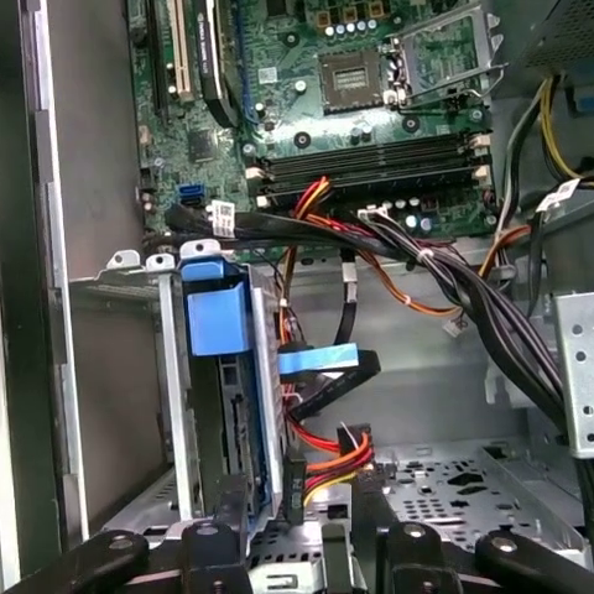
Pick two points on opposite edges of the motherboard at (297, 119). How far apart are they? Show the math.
Physical size ≈ 24.7 cm
Opposite edges: (137, 119), (488, 119)
Apparent size = 488 - 137 = 351 px
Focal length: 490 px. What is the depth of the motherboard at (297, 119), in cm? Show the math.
Depth = focal length · physical size / apparent size = 490 · 24.7 / 351 = 34.5 cm
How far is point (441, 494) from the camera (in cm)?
27.1
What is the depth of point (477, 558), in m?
0.11
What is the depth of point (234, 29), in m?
0.33
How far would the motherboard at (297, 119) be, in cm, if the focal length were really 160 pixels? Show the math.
Depth = focal length · physical size / apparent size = 160 · 24.7 / 351 = 11.3 cm
